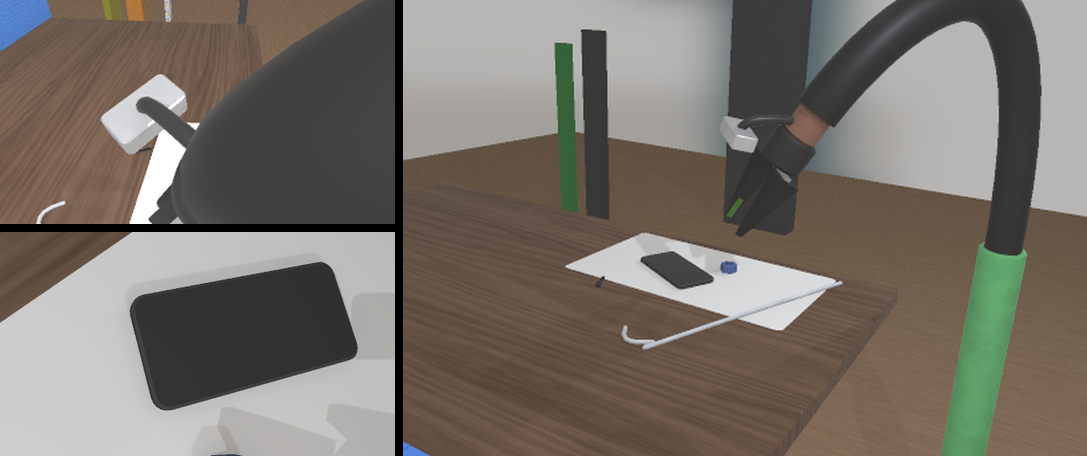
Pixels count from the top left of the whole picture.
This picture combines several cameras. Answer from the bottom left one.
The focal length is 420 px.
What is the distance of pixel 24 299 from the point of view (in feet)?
0.78

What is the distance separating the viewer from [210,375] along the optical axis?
0.828 feet

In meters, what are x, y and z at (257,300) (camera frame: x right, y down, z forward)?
(0.039, -0.028, 0.271)

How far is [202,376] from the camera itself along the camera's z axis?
0.25 m

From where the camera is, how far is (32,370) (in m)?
0.23

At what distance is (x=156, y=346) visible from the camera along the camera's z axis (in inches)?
9.68

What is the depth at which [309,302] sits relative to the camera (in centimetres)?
28.2

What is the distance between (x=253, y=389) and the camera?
26.8 cm

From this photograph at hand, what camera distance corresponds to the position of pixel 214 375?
0.25m

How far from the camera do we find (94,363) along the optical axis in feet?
0.79
